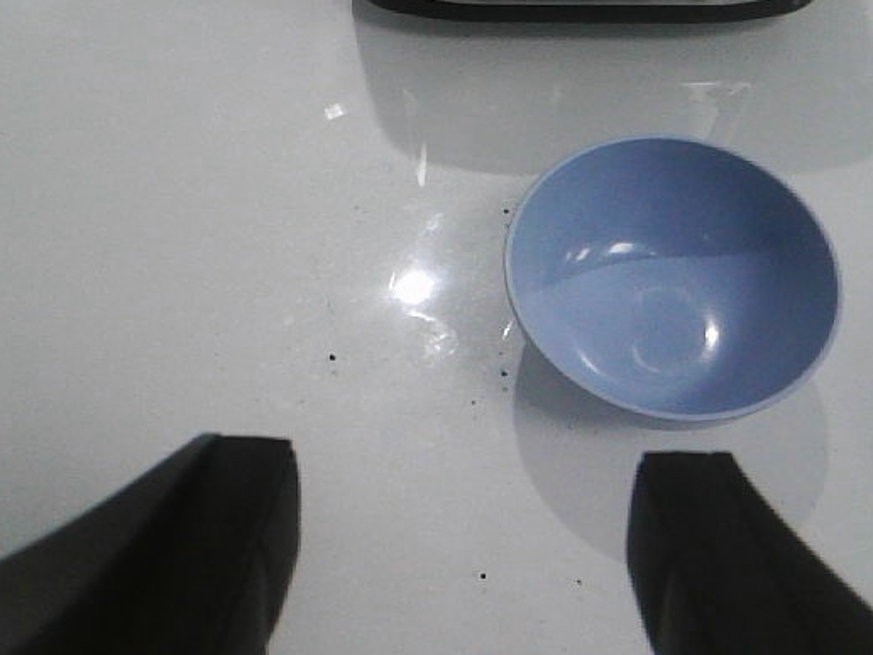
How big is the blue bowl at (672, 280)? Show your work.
Actual size ~ 13.3 cm
Edges: (522, 203), (823, 354)
Size in pixels = sqrt((823 - 522)**2 + (354 - 203)**2) = 337 px
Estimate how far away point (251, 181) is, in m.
0.42
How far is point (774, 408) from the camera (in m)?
0.37
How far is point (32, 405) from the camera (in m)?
0.36
